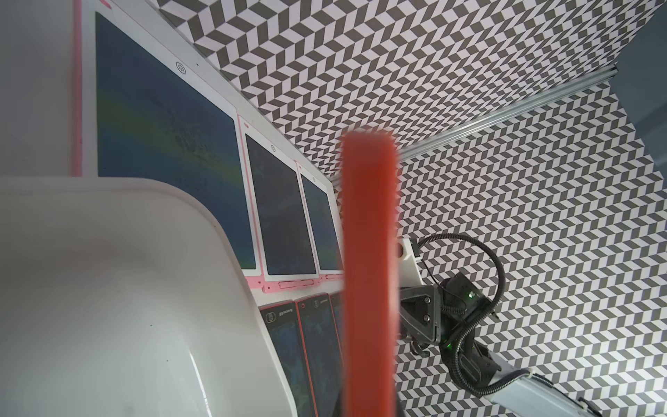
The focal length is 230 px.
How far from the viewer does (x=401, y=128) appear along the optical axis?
72.3 cm

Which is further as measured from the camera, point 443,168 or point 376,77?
point 443,168

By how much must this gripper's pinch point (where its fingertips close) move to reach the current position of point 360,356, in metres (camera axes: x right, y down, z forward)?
(0.003, -0.024, -0.048)

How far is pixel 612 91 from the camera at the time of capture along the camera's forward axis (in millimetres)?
681

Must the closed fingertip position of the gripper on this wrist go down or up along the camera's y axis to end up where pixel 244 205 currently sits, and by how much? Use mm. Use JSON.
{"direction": "up", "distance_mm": 62}

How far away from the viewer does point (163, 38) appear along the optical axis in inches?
11.84

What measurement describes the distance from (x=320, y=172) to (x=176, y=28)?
1.652 ft

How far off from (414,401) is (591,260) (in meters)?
0.66

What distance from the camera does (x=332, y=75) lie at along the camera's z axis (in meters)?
0.48

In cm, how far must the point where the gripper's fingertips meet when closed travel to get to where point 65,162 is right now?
22.7

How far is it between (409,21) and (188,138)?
405 mm

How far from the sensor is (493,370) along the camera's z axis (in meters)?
0.36

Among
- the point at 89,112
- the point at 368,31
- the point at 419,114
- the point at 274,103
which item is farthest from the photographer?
the point at 419,114

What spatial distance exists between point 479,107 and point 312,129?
1.717ft

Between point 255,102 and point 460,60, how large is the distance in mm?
463

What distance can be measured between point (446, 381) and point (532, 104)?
86.1cm

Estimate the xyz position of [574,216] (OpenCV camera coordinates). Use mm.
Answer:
(680, 4, 681)

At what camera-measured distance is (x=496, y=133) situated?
0.77m

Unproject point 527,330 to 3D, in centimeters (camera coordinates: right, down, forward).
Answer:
(54.0, 31.5, 67.8)

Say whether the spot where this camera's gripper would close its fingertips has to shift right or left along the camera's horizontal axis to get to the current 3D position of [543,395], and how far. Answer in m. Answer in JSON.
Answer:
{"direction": "right", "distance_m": 0.311}

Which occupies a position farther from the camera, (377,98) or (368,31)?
(377,98)

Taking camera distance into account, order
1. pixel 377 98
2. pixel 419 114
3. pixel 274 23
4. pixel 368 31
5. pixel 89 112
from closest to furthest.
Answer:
1. pixel 89 112
2. pixel 274 23
3. pixel 368 31
4. pixel 377 98
5. pixel 419 114

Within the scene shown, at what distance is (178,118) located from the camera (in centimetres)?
28.0

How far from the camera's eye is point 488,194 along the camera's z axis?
0.76 meters

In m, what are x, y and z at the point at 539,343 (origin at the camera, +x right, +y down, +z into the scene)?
(0.565, 0.345, 0.666)

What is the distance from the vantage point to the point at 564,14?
48.0 centimetres

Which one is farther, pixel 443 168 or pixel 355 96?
pixel 443 168
